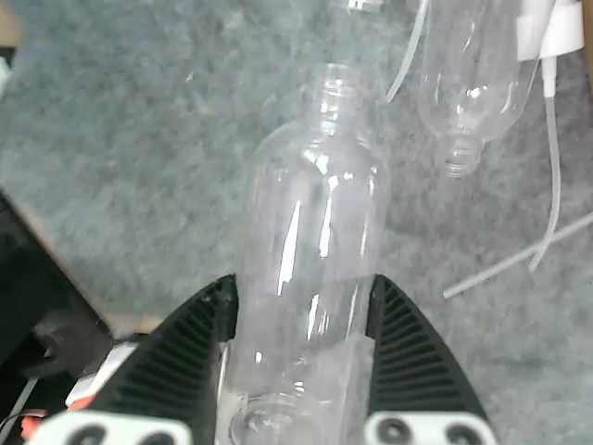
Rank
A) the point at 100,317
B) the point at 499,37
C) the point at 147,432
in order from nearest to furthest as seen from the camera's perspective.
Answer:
the point at 147,432
the point at 499,37
the point at 100,317

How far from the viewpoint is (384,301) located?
0.125 m

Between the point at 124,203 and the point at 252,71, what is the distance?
0.310 feet

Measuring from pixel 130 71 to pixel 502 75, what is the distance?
0.562ft

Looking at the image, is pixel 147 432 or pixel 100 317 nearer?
pixel 147 432

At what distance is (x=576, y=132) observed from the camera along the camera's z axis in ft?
0.673

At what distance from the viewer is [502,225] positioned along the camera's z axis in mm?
225

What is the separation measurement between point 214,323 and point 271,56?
0.129 metres

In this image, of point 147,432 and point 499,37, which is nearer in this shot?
point 147,432

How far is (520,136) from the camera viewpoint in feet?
0.677

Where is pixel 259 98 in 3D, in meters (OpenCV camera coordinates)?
(-0.021, -0.059, 0.197)

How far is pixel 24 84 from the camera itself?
19.2 cm

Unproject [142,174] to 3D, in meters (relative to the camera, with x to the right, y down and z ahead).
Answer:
(-0.082, -0.024, 0.211)

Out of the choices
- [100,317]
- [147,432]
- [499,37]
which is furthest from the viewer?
[100,317]

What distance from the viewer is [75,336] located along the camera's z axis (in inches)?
9.98

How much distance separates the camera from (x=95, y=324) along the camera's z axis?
0.251 metres

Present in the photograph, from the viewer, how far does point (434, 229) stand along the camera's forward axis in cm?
22.6

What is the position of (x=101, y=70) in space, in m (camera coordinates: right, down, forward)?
(-0.093, -0.069, 0.191)

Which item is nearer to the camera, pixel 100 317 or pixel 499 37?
pixel 499 37

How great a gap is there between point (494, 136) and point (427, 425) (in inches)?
6.66

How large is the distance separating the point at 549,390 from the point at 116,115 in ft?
1.003

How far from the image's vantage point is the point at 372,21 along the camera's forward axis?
0.185m

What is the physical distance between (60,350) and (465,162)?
261 mm
